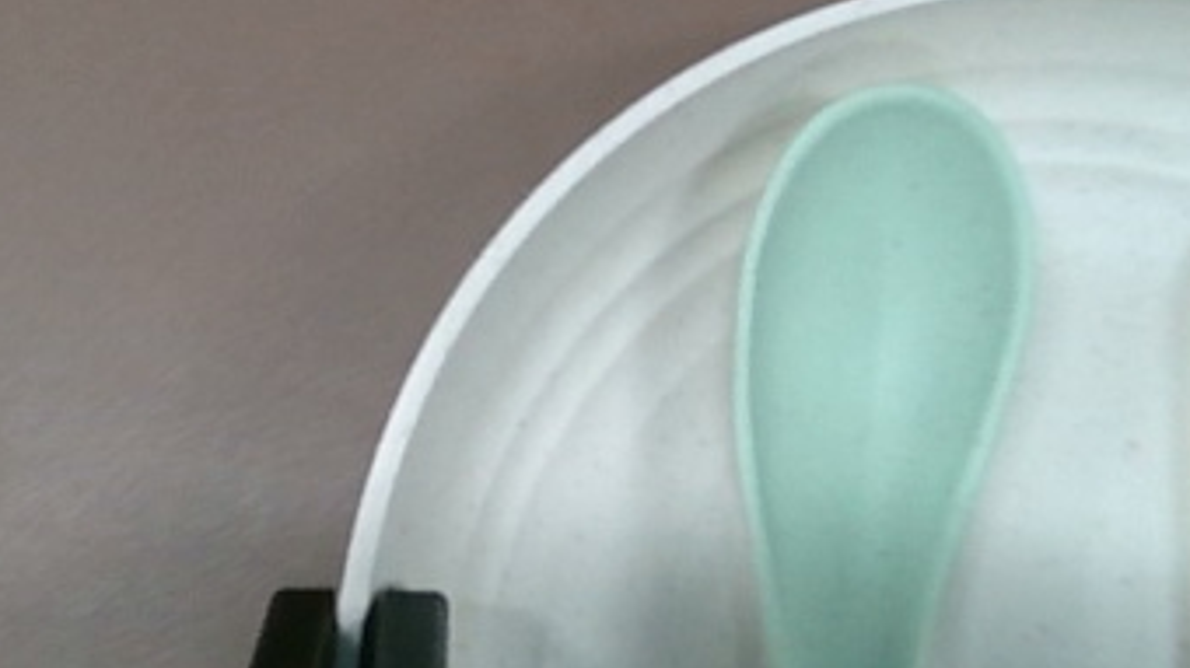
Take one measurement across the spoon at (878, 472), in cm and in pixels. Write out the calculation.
Real span ≈ 3.1 cm
Opposite edges: (735, 440), (971, 493)
Apparent span = √((971 - 735)² + (493 - 440)²) = 242 px
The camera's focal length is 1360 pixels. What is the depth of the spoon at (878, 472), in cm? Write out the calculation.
Distance from the camera = focal length × real span / apparent span = 1360 × 3.1 / 242 = 17.4 cm
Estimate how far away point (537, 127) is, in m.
0.208
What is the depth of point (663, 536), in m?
0.175
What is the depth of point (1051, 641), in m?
0.173
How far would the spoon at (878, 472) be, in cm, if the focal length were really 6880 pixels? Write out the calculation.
Distance from the camera = focal length × real span / apparent span = 6880 × 3.1 / 242 = 88.1 cm
